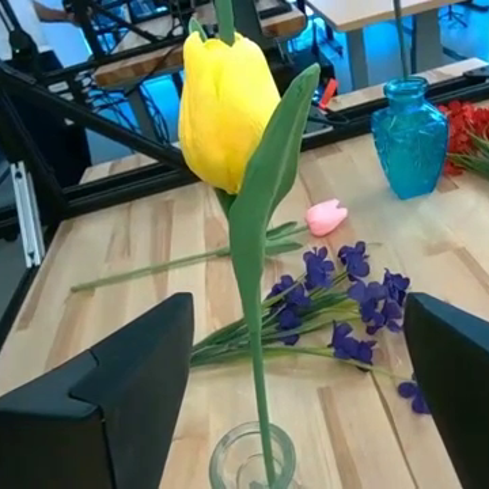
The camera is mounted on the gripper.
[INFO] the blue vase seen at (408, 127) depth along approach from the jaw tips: 38 cm.
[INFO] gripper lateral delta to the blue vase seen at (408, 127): 14 cm right.
